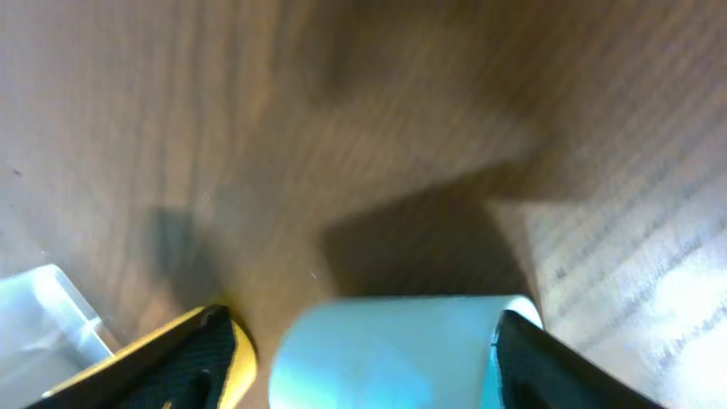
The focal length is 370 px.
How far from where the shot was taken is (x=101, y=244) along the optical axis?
26.9 cm

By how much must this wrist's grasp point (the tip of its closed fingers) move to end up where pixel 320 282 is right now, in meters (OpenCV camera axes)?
(-0.018, 0.003, 0.081)

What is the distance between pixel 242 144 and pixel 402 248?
86 mm

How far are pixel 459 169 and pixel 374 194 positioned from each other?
0.035m

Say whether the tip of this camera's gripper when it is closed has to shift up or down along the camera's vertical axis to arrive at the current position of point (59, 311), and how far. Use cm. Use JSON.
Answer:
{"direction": "down", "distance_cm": 5.9}

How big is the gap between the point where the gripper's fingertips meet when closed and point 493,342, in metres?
0.036

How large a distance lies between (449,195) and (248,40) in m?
0.099

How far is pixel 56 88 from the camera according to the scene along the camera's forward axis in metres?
0.223

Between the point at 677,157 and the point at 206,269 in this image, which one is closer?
the point at 677,157

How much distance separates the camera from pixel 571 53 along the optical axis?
99 mm

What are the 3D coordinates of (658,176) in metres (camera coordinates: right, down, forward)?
(0.081, -0.007, 0.100)

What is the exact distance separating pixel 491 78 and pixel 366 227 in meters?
0.073

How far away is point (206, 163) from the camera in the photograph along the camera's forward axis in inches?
7.23

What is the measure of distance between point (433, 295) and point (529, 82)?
0.282 feet

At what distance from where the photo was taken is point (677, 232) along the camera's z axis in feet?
0.335

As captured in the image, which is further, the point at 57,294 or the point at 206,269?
the point at 57,294

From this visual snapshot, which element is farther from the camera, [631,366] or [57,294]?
[57,294]

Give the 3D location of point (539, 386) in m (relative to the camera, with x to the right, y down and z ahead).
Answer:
(0.036, 0.037, 0.073)

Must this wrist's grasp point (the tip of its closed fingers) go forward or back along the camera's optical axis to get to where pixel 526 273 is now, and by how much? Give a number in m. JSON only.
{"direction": "forward", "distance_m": 0.032}

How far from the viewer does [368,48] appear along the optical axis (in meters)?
0.125

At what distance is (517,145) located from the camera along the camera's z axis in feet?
0.373

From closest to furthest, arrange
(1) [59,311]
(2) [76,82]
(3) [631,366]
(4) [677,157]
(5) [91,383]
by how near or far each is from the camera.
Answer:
(5) [91,383]
(4) [677,157]
(3) [631,366]
(2) [76,82]
(1) [59,311]

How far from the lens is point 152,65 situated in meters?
0.176

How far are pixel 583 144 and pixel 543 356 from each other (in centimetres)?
6.5

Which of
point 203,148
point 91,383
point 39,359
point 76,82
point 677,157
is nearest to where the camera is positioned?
point 91,383

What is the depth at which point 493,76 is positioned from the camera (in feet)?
0.361

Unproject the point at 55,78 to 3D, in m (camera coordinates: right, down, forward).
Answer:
(-0.184, -0.075, 0.220)
